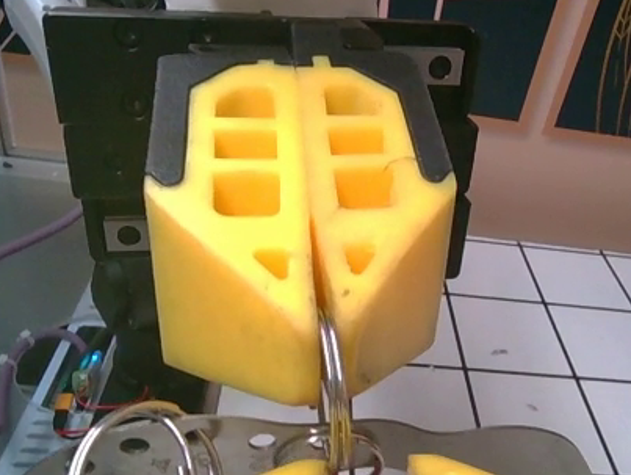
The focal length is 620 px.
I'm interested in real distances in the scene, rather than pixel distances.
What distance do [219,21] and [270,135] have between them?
0.146 ft

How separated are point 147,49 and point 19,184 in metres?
0.598

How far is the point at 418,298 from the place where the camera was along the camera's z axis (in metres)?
0.099

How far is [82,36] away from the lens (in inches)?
5.27

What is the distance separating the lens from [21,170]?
0.692 m

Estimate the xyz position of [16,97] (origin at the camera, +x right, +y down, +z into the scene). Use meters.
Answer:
(-0.321, -0.149, 0.690)

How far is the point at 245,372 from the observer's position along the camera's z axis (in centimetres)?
9.2

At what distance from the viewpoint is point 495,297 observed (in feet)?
1.968

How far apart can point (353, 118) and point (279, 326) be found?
45mm

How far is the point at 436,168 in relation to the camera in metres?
0.104

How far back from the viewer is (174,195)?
96 millimetres

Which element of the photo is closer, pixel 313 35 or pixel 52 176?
pixel 313 35

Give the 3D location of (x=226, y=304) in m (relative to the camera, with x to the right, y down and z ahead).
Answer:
(-0.013, 0.010, 0.090)

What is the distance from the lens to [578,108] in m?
0.679

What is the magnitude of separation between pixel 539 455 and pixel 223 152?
423 mm

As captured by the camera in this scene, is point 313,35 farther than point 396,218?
Yes

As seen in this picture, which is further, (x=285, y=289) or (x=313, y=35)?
(x=313, y=35)

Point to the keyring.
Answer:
[331,344]
